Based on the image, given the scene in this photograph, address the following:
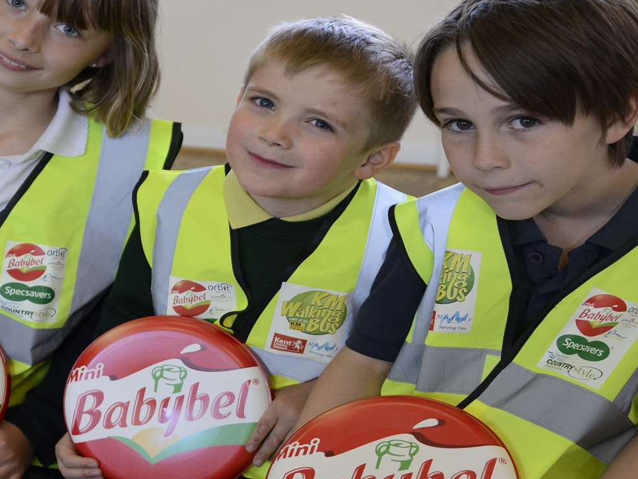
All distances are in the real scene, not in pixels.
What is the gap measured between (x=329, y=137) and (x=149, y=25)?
411 millimetres

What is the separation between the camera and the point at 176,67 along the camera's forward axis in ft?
15.9

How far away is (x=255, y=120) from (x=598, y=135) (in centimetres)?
45

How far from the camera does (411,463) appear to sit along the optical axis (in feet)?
3.72

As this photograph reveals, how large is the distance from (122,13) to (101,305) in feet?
1.50

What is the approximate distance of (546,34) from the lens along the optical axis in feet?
3.67

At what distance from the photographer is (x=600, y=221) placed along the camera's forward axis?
1225 millimetres

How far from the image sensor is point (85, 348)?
1.47 metres

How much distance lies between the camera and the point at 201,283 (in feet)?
4.71

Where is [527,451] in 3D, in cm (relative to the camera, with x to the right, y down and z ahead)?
(24, 24, 118)

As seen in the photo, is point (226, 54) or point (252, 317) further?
point (226, 54)

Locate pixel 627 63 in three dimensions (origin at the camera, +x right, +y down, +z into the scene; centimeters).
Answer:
(34, -19, 115)

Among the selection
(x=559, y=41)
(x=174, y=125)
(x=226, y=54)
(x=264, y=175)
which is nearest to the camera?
(x=559, y=41)

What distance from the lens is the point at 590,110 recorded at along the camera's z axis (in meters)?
1.14

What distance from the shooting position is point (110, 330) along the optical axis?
1.39 m

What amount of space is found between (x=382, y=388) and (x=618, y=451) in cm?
30

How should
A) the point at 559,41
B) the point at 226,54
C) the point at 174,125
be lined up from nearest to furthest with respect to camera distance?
1. the point at 559,41
2. the point at 174,125
3. the point at 226,54

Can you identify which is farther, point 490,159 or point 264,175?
point 264,175

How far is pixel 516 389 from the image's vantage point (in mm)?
1205

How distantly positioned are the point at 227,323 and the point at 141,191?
0.23 m

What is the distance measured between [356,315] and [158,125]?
0.48 meters

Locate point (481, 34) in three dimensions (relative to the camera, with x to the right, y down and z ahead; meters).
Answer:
(0.18, -0.23, 1.14)
